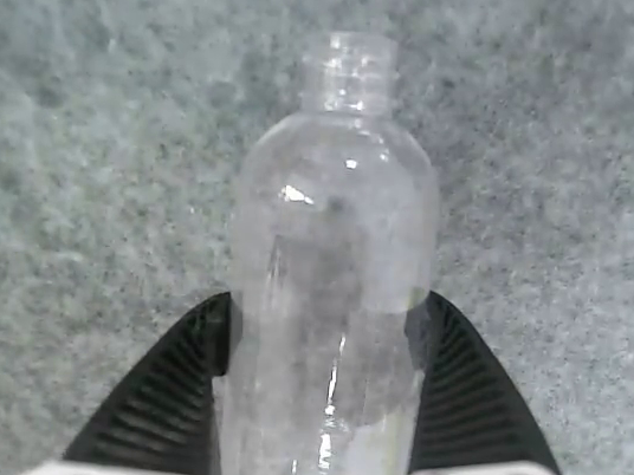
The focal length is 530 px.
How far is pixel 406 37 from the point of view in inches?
4.98

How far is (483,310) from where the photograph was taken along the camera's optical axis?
0.15 metres

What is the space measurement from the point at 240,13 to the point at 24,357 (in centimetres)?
10.2

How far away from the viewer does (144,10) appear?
0.12 m

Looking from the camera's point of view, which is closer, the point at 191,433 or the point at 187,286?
the point at 191,433

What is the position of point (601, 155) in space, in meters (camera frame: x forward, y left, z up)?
(0.140, -0.077, 0.022)

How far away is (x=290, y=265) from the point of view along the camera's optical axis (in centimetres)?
13.2

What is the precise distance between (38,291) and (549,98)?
0.14 metres

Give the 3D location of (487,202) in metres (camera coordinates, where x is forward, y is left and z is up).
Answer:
(0.141, -0.046, 0.009)

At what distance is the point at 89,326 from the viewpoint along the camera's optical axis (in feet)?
0.47

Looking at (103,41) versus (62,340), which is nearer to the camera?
(103,41)

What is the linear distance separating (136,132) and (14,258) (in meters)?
0.04

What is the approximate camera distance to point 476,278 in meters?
0.15

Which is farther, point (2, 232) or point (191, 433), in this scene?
point (2, 232)

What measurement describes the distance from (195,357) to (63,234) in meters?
0.05

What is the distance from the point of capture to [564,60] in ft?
0.43

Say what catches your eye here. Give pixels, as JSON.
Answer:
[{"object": "clear bottle", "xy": [331, 235]}]

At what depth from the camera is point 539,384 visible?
0.16 meters
